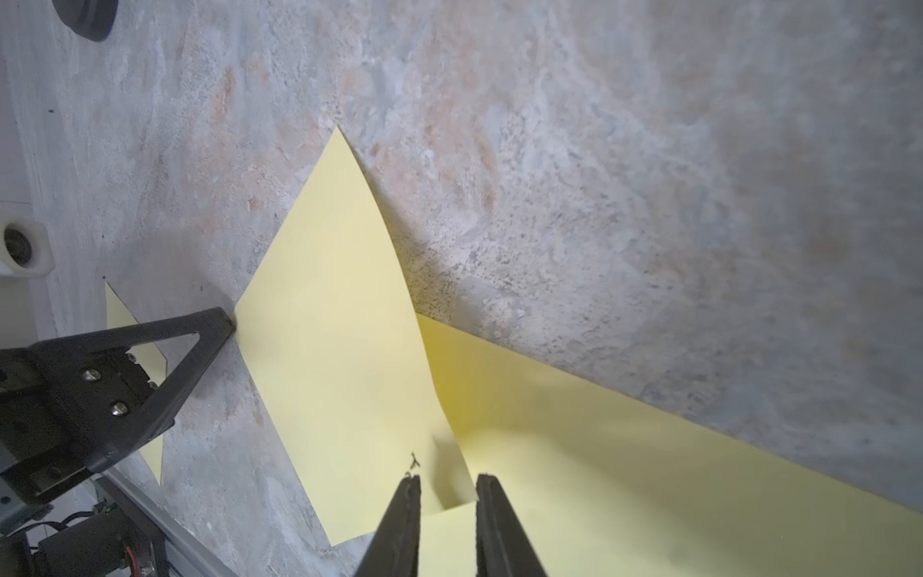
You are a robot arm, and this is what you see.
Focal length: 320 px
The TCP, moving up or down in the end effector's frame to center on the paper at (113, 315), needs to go 7.0 centimetres down.
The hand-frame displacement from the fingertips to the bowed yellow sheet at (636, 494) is 5.7 centimetres right, 0.4 centimetres down and 0.2 centimetres forward.
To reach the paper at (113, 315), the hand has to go left.
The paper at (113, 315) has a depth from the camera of 33.6 centimetres.
